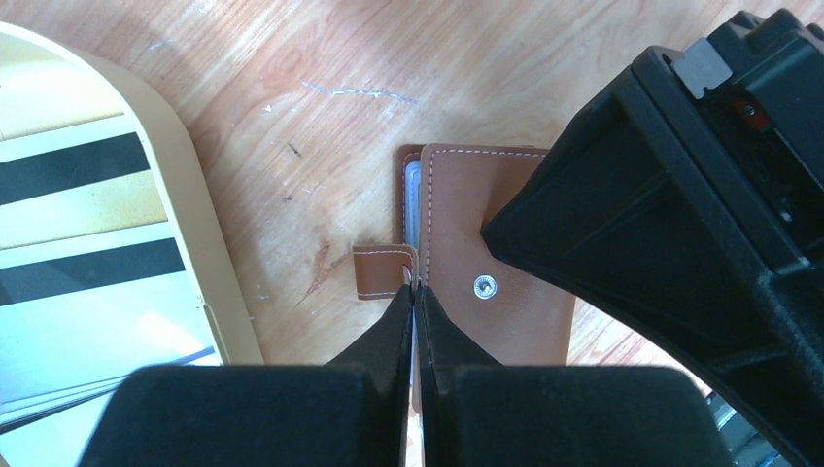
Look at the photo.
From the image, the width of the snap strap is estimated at 2.0 centimetres.
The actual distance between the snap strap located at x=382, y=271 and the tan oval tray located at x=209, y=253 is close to 5.9 centimetres.
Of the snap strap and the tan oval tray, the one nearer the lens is the tan oval tray.
